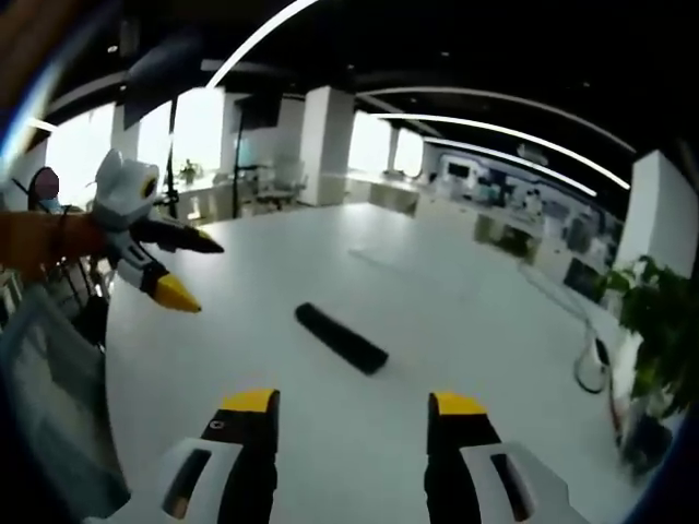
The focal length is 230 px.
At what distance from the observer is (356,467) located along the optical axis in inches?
6.33

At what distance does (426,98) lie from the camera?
3027 mm

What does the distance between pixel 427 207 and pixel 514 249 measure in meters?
1.313

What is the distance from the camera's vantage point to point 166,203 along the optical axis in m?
0.679

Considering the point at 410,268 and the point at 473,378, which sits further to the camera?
the point at 410,268

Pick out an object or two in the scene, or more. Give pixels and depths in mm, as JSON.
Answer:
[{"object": "remote", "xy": [341, 337], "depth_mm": 299}]

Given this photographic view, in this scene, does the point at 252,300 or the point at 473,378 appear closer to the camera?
the point at 473,378

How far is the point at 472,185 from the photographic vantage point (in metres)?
3.535

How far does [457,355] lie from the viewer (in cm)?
30.4

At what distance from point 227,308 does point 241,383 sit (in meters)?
0.151

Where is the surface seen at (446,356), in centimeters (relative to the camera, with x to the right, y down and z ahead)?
(13.7, 10.8, 30.1)

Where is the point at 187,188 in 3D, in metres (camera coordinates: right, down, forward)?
(-1.609, -0.919, 1.732)

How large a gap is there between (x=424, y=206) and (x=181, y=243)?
285.9 centimetres

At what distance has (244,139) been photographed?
1.512 metres

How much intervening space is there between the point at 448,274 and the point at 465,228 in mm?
2182

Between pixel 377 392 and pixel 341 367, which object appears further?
pixel 341 367

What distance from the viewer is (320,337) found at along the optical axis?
1.008 feet

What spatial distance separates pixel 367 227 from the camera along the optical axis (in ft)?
2.635
